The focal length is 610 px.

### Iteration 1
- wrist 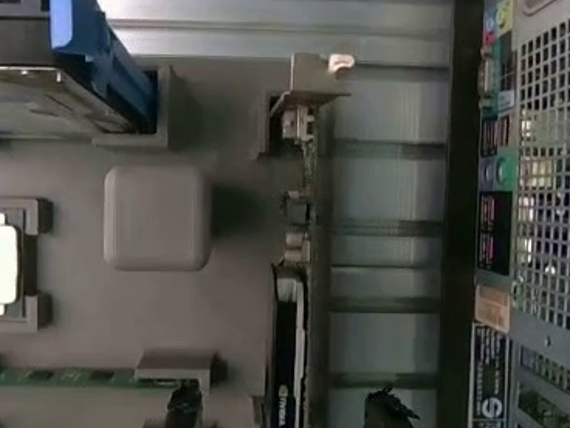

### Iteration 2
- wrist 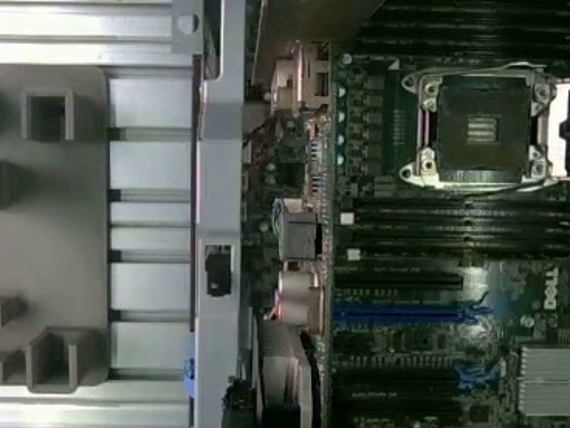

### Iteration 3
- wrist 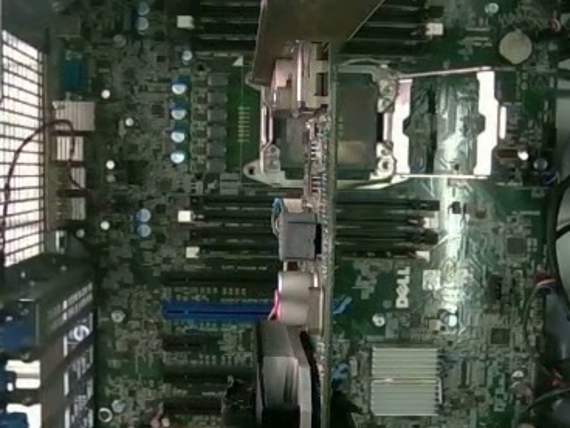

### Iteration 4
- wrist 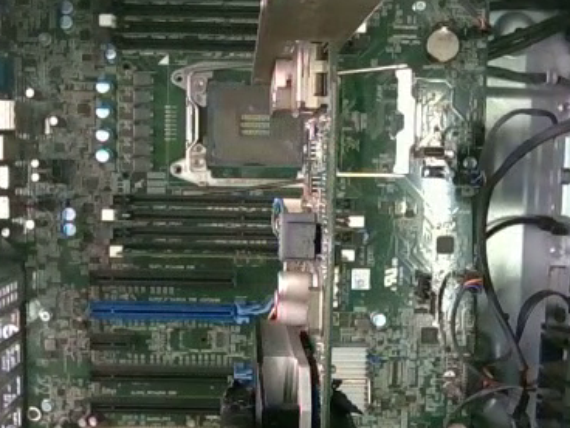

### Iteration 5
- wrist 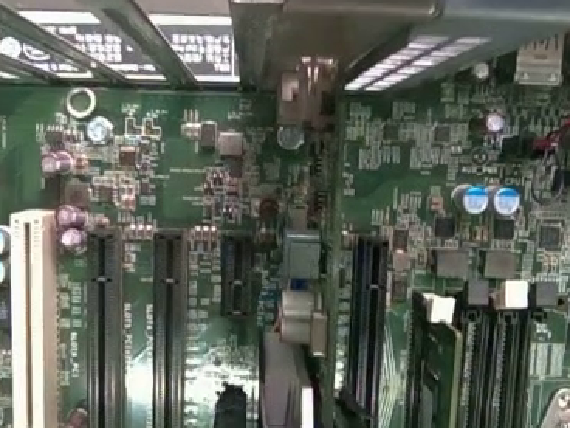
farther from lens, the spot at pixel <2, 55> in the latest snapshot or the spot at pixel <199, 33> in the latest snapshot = the spot at pixel <199, 33> in the latest snapshot
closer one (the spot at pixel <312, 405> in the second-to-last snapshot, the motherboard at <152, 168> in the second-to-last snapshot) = the spot at pixel <312, 405> in the second-to-last snapshot
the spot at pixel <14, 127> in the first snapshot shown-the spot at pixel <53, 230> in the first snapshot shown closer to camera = the spot at pixel <14, 127> in the first snapshot shown
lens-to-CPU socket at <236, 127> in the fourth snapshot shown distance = 37.2 cm
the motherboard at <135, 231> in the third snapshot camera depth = 37.4 cm
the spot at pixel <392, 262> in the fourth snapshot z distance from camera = 38.5 cm
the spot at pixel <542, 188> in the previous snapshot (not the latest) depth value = 40.1 cm
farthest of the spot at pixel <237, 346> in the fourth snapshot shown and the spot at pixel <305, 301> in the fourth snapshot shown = the spot at pixel <237, 346> in the fourth snapshot shown
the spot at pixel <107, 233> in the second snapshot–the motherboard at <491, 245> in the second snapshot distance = 24.4 cm
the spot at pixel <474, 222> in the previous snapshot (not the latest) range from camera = 38.4 cm
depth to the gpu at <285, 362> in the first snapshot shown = 23.5 cm
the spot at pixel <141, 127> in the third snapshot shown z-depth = 37.2 cm
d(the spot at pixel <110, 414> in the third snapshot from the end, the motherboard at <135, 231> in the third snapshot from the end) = 11.9 cm
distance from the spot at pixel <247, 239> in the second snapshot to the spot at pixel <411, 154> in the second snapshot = 11.5 cm
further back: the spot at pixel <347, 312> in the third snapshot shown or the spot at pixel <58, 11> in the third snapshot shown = the spot at pixel <347, 312> in the third snapshot shown
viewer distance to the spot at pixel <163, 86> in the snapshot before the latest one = 37.0 cm
